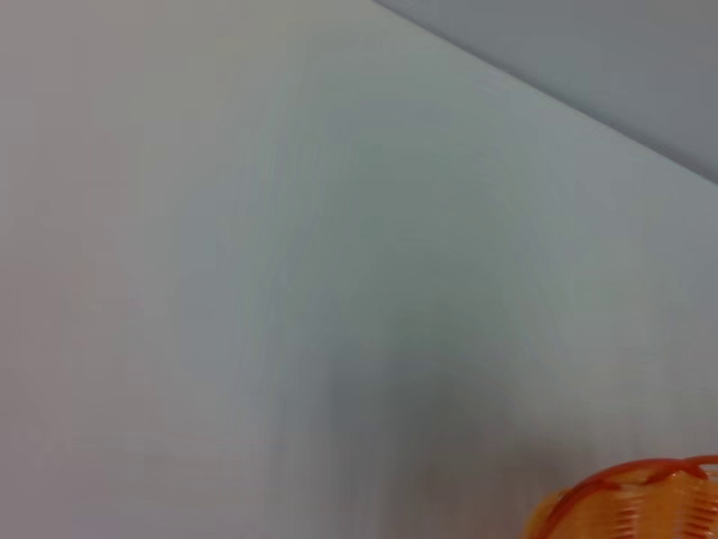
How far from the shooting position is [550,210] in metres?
0.346

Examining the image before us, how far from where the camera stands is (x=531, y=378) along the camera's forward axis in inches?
11.35

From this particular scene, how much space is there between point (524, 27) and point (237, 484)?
0.279 m

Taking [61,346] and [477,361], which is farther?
[477,361]

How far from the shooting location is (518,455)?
0.872 feet

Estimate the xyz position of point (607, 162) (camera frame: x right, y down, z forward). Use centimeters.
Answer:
(14.7, -6.4, 39.7)

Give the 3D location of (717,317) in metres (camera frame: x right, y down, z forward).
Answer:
(0.209, 0.026, 0.394)

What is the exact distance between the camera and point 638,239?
0.382 metres

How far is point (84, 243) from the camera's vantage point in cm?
20.5

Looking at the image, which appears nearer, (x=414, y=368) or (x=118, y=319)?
(x=118, y=319)

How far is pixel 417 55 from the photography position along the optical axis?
13.44 inches

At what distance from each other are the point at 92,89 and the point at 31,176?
4.1 cm

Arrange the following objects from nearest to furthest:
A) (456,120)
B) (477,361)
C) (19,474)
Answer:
(19,474) → (477,361) → (456,120)

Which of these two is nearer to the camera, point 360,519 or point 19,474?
point 19,474

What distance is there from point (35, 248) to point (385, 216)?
133 millimetres

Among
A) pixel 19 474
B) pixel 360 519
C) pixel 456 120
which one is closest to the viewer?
pixel 19 474

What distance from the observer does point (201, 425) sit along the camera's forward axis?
0.202 metres

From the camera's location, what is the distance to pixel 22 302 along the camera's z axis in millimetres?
190

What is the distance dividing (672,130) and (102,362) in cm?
37.1

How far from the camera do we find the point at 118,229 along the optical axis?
213 mm

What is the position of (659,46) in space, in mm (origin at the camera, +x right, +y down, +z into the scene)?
(163, -120, 366)

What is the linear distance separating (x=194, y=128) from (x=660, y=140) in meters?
0.315

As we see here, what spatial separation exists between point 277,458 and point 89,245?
0.086 meters
